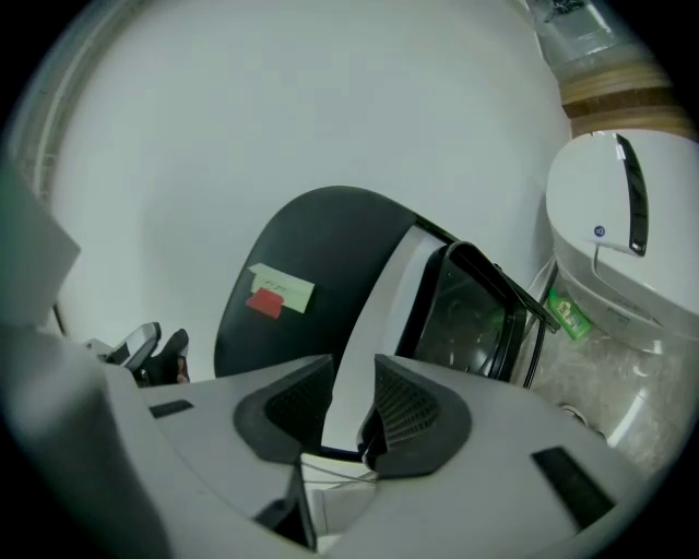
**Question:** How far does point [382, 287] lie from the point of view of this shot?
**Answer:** about 10.0 in

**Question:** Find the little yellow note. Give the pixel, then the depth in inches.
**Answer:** [282, 287], 8.1 in

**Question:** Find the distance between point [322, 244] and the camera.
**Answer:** about 8.5 in

